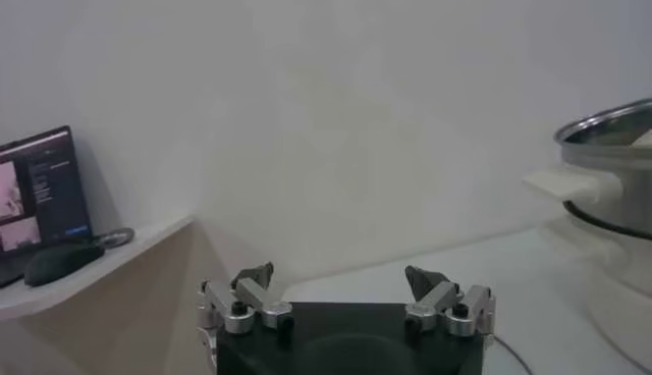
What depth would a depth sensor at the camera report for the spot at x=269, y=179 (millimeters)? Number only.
696
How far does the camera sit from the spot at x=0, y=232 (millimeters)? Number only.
744
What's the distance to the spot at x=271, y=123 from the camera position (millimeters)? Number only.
668
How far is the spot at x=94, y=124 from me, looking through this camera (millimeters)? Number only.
720
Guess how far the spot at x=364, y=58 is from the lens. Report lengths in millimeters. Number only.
620
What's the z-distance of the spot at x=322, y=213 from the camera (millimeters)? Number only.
697
